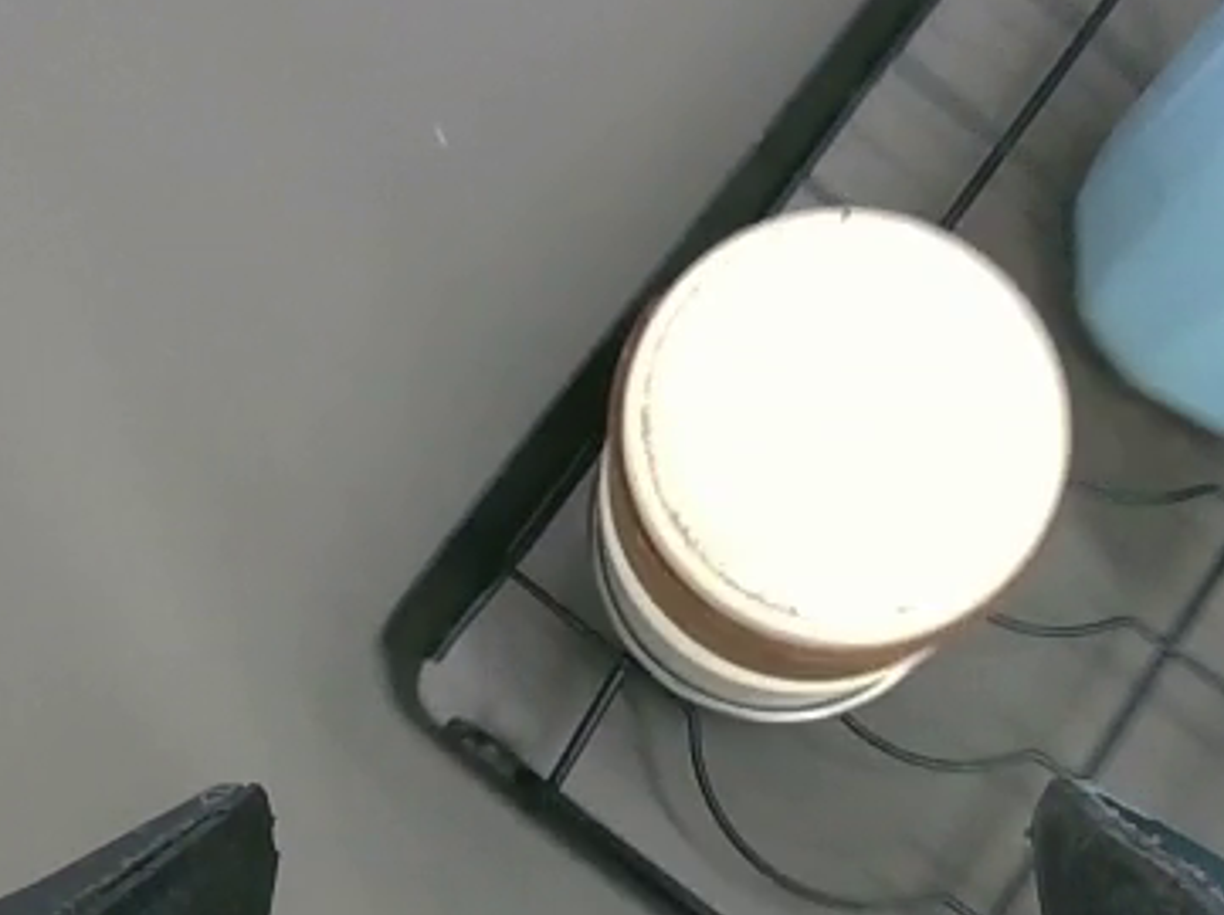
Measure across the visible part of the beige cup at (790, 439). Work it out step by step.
Actual size: about 6.4 cm
Edges: (657, 306), (969, 618)
Size in pixels = sqrt((969 - 657)^2 + (618 - 306)^2) = 441 px
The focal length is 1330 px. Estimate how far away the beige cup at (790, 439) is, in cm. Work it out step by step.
Depth = focal length * actual size / size in pixels = 1330 * 6.4 / 441 = 19.3 cm
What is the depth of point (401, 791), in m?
0.288
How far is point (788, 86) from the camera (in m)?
0.312
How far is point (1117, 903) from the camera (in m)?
0.122
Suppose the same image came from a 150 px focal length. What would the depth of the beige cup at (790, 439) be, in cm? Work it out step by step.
Depth = focal length * actual size / size in pixels = 150 * 6.4 / 441 = 2.2 cm
